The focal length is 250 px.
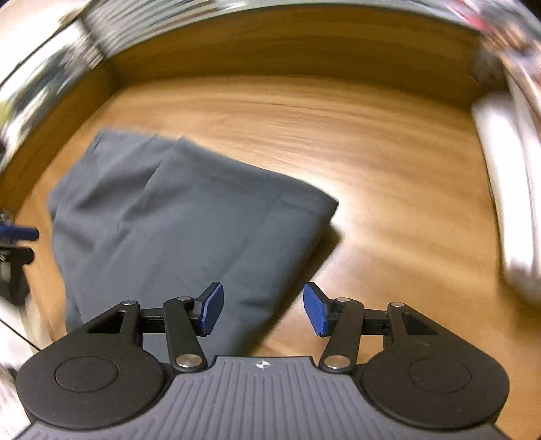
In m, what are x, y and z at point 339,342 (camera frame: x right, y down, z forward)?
(0.019, 0.032, 0.067)

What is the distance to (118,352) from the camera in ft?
0.17

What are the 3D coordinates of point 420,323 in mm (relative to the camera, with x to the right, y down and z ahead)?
(51, 32, 74)

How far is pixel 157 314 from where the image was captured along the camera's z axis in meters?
0.09

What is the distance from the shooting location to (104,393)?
1.47 inches

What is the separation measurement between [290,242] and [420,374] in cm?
16.6

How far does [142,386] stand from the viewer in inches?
1.70

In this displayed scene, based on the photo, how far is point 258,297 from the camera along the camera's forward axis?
201 millimetres

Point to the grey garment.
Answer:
(189, 222)

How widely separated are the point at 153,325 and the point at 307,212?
0.513 feet

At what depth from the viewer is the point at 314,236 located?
0.692 feet

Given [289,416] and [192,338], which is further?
[192,338]

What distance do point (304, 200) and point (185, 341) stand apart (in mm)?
166

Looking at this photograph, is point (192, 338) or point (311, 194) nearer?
point (192, 338)

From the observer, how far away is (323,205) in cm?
21.0

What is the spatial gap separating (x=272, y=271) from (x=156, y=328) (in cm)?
12.9

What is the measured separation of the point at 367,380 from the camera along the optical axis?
0.160ft

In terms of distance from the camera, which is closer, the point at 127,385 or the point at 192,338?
the point at 127,385
